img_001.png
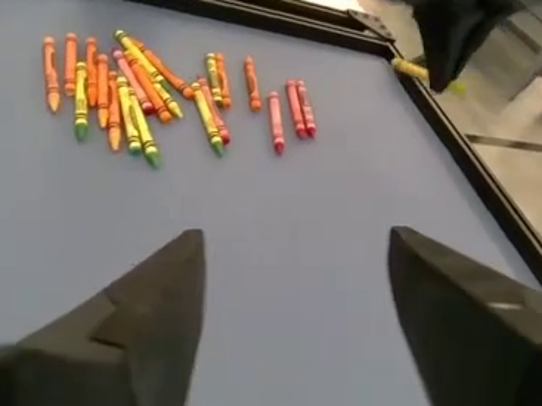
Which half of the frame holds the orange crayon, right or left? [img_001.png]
left

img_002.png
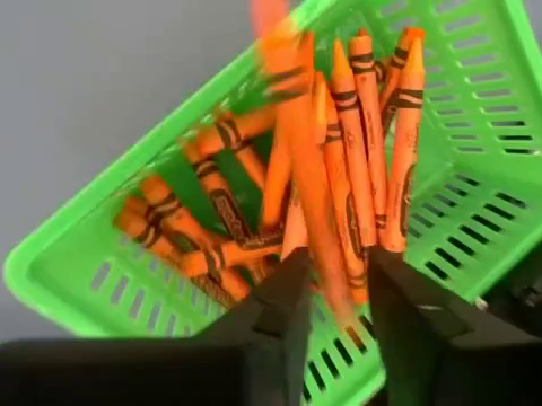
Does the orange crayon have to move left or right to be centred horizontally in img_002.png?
left

